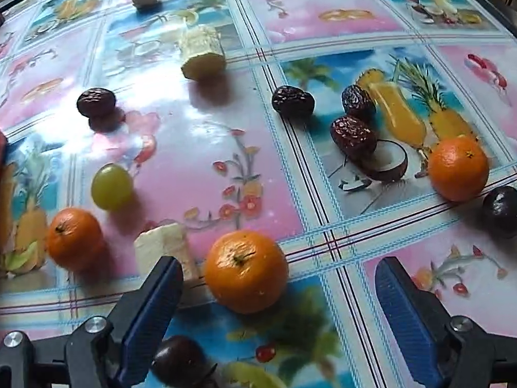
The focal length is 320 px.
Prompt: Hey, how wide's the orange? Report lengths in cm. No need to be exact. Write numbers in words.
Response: Three centimetres

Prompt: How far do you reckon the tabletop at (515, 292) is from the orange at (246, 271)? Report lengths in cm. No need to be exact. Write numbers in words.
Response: Fifteen centimetres

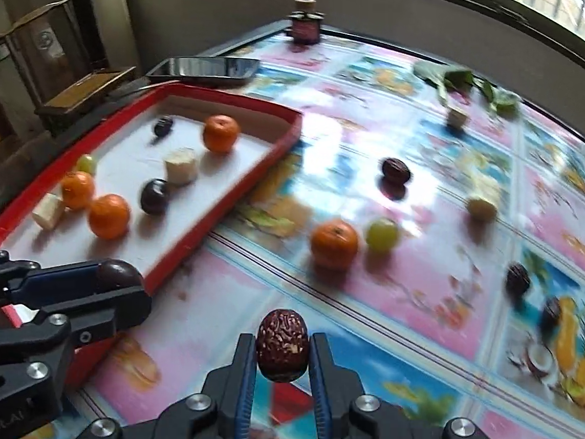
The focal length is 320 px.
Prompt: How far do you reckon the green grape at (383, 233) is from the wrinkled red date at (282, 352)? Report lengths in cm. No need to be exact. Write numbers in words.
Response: Thirteen centimetres

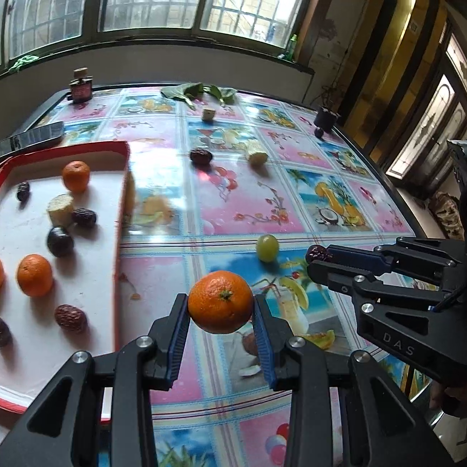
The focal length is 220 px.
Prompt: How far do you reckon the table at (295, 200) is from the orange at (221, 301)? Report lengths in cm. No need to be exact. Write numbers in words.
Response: Twenty-two centimetres

